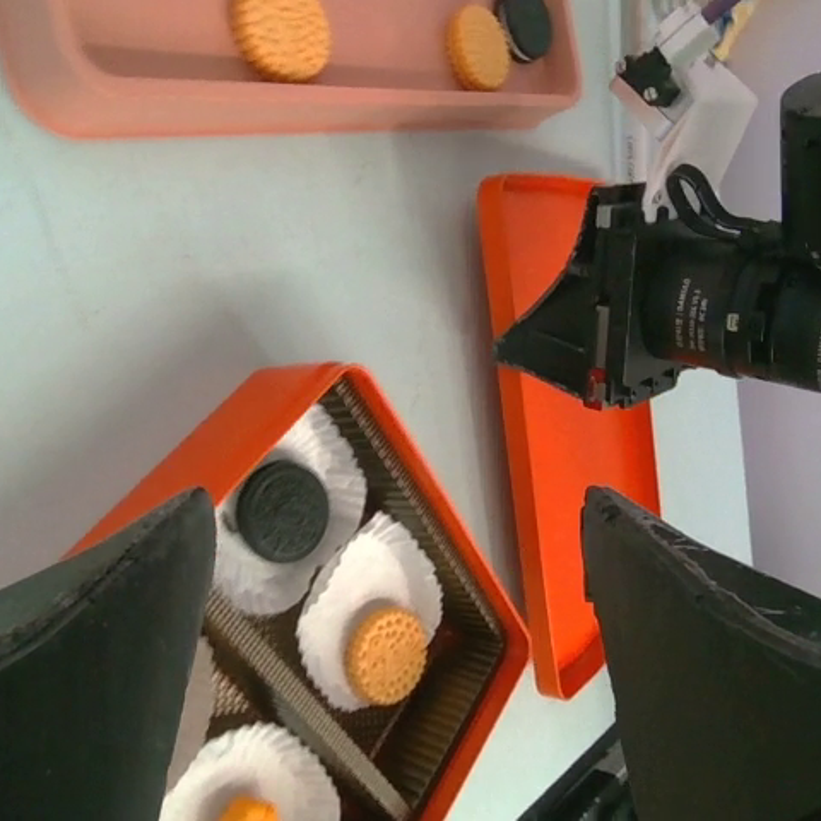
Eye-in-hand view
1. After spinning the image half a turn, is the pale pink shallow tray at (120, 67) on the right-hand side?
yes
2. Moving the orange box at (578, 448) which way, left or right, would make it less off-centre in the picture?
left
